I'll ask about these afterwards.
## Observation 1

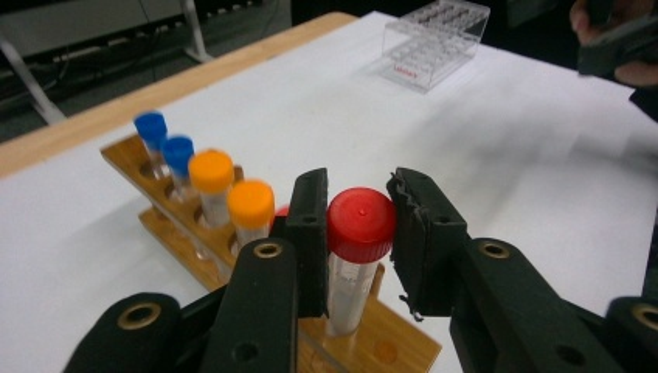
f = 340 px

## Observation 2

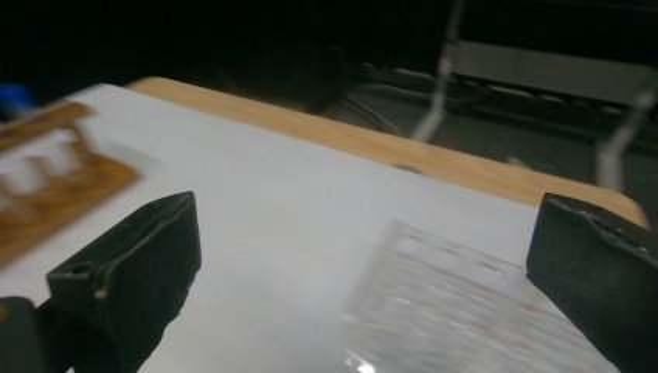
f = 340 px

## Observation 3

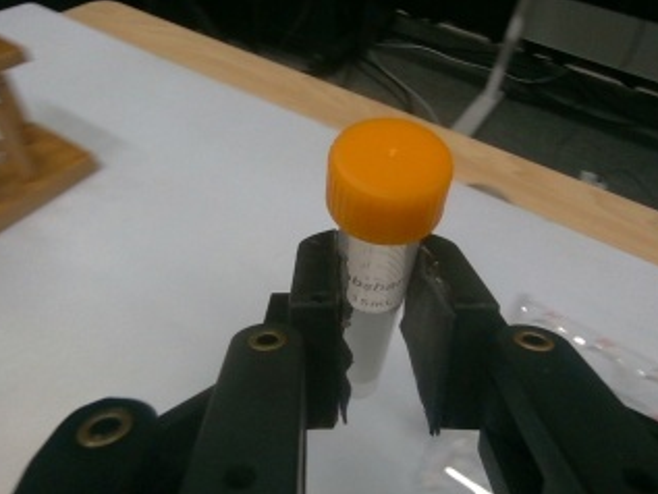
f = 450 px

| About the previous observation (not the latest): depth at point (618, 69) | 1278 millimetres |
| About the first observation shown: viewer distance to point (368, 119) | 413 millimetres |
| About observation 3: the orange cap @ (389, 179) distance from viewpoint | 58 millimetres |
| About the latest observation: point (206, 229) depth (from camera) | 312 millimetres |
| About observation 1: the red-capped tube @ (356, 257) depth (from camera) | 89 millimetres |
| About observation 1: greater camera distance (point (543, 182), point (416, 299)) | point (543, 182) |
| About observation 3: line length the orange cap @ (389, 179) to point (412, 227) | 8 millimetres |
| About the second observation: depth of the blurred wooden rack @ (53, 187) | 318 millimetres |
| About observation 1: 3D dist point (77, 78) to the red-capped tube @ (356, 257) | 2066 millimetres |
